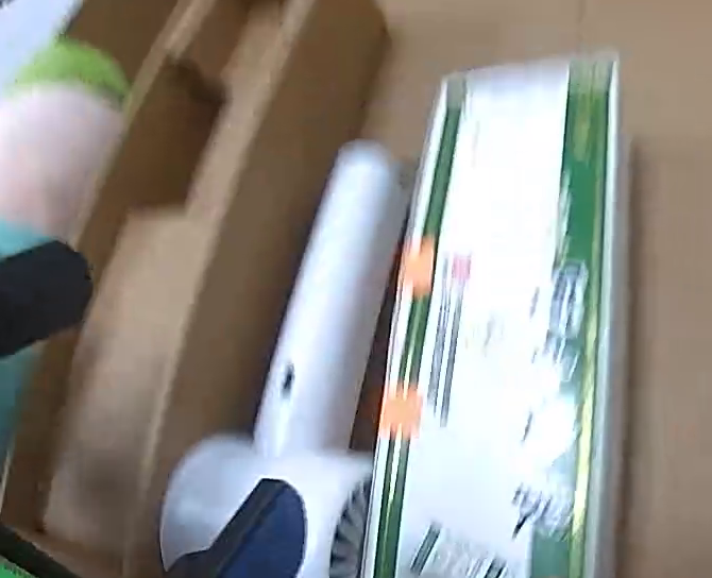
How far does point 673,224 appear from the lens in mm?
201

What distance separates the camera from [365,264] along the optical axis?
21.3 centimetres

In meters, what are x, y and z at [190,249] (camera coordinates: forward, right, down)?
(0.241, -0.063, -0.015)

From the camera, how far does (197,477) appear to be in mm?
182

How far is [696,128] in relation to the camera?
212 mm

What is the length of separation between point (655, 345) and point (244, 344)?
13.4cm

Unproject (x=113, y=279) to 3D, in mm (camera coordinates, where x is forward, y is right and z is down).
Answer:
(260, -102, -4)

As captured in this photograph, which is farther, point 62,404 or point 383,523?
point 62,404

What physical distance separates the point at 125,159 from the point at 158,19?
0.654 feet

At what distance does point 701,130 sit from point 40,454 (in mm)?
277

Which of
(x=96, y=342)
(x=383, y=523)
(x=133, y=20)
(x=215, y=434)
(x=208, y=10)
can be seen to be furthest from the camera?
(x=133, y=20)

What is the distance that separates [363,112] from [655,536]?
0.707 ft

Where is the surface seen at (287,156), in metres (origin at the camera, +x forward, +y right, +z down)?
(0.246, -0.027, -0.050)

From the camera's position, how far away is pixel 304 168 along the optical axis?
254mm

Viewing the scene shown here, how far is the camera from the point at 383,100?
0.293m

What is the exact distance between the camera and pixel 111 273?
0.262m

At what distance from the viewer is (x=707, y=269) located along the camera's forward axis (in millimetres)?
188

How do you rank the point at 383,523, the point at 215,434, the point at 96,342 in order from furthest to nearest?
the point at 96,342 → the point at 215,434 → the point at 383,523

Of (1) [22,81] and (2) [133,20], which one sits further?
(2) [133,20]

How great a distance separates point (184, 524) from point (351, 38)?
0.216 m

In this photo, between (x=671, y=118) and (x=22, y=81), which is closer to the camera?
(x=671, y=118)

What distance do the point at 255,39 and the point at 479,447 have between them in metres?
0.249

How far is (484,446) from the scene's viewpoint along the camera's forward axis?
161 mm
